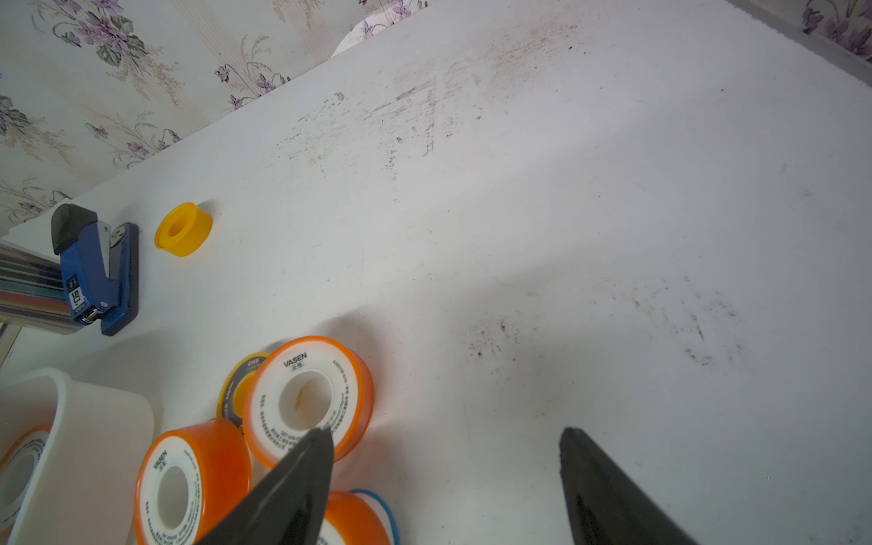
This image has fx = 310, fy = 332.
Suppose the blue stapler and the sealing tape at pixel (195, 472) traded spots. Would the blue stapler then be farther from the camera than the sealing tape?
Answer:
no
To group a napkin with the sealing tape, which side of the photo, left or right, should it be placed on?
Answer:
left
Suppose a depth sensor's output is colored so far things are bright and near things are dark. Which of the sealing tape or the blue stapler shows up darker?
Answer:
the sealing tape
